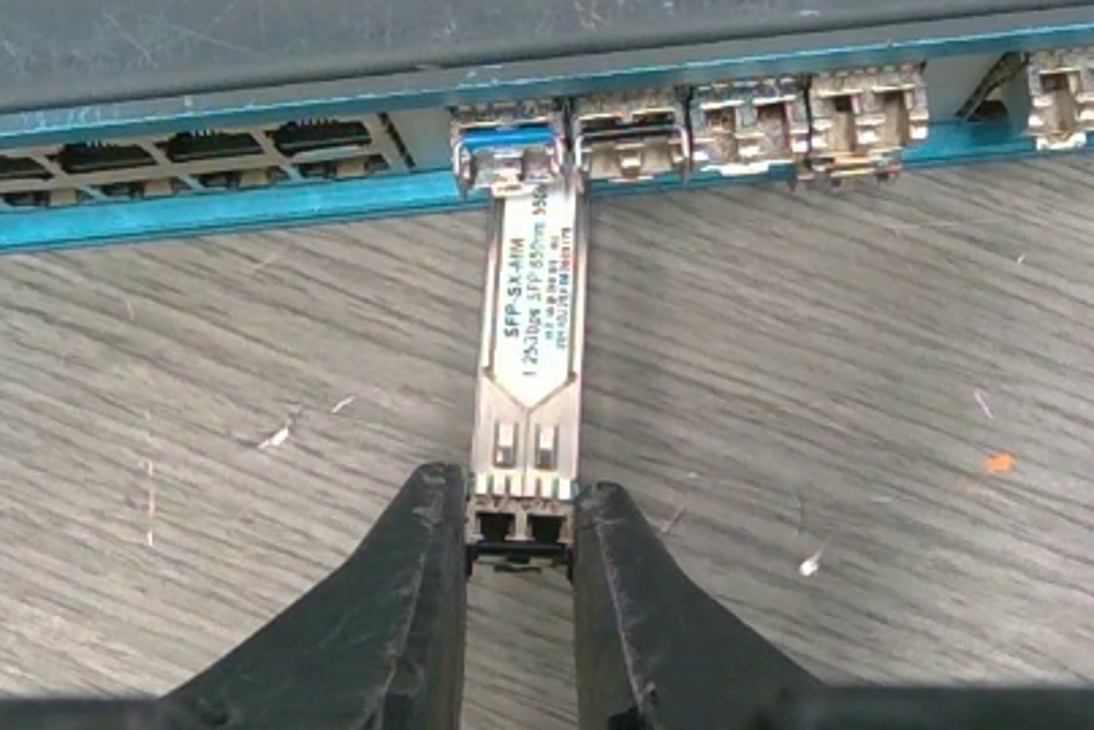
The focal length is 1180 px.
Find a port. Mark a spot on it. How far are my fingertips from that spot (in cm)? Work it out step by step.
Where the fingertips would meet: at (521, 507), depth ≈ 14.9 cm
Port: at (633, 120), depth ≈ 14.0 cm
Forward = object depth − fingertip depth = 14.0 − 14.9 = -0.9 cm
Right of the fingertips ≈ 1.4 cm
Down from the fingertips ≈ -4.7 cm
Distance = √(forward² + right² + down²) = √((-0.9)² + 1.4² + (-4.7)²) = 5.0 cm
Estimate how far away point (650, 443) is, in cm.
16.6
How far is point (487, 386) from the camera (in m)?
0.146
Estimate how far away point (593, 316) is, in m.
0.169
